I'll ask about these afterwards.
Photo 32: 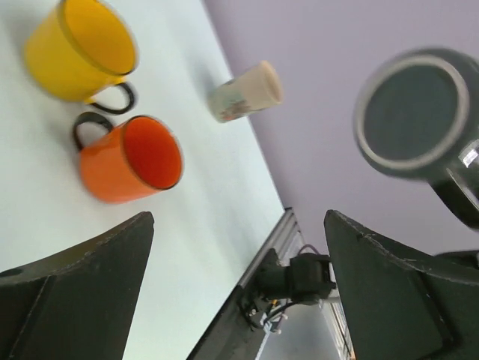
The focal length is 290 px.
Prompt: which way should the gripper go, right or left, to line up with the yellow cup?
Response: Left

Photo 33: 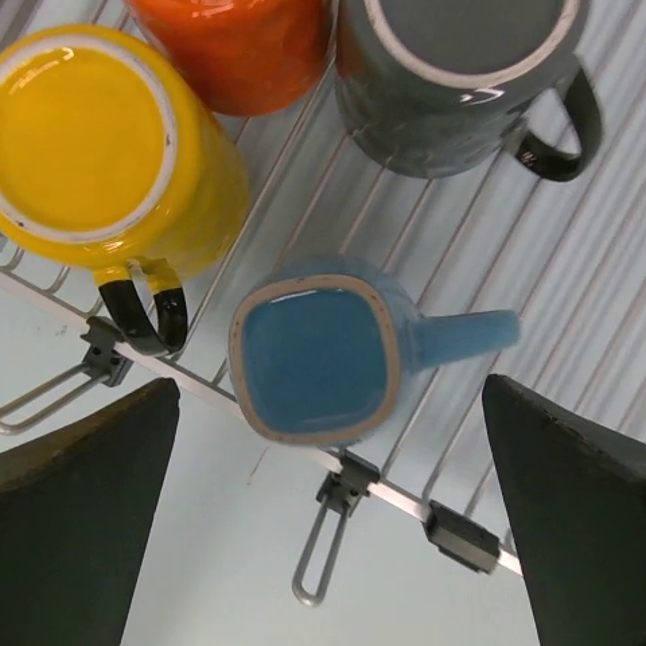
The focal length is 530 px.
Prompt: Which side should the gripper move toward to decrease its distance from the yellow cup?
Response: Left

